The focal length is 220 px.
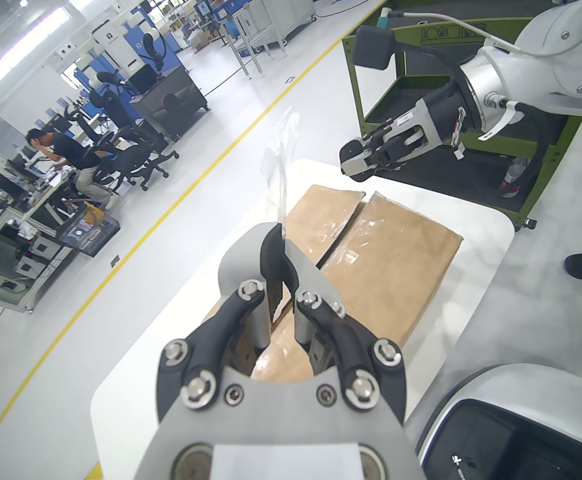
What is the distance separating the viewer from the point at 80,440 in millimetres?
1270

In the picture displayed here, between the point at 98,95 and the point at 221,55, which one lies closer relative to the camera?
the point at 98,95

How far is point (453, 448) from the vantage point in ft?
1.579

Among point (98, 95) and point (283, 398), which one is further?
point (98, 95)

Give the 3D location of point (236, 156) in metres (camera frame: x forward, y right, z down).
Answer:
(2.175, -0.472, -0.862)

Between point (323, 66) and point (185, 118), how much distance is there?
6.342ft

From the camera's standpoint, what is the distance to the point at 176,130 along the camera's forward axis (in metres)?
2.968

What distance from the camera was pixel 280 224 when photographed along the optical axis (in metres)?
0.125

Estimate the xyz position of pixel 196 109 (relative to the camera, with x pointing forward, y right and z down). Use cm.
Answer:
(299.7, -123.0, -187.2)

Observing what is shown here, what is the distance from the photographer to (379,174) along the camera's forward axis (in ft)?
3.781

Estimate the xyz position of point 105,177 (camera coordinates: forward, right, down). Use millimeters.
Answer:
(2914, -2479, -896)

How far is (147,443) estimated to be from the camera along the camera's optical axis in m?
0.450

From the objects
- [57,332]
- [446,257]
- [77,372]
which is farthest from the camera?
[57,332]

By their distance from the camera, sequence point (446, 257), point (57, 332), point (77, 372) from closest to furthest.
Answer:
point (446, 257) → point (77, 372) → point (57, 332)

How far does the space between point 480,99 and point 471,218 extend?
0.291 m

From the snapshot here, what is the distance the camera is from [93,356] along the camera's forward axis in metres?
1.607

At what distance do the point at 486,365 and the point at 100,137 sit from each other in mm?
4034

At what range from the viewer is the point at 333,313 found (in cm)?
8.3

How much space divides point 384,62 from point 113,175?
3853 mm

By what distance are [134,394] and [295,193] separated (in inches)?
27.10

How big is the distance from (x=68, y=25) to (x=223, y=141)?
13.986ft

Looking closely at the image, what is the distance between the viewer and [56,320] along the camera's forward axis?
6.950 ft

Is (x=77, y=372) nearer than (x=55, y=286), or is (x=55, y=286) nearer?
(x=77, y=372)
